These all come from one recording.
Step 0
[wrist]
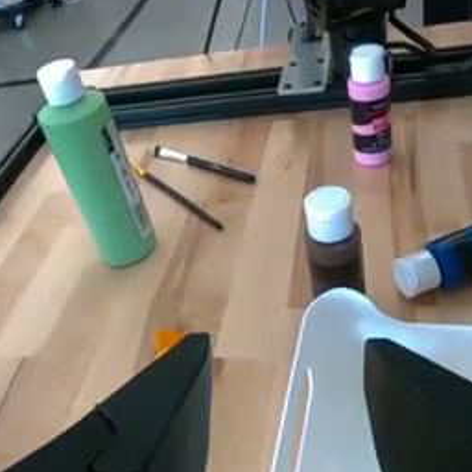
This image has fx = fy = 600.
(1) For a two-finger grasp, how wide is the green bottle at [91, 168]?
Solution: 0.049 m
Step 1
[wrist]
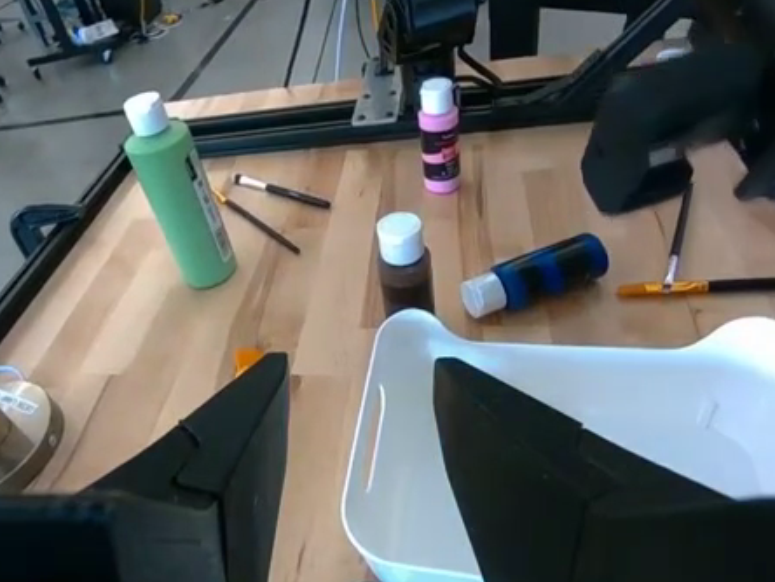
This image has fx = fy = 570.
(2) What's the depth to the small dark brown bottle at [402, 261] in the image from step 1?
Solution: 0.341 m
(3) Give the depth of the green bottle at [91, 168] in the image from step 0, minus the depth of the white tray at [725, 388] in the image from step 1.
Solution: 0.149 m
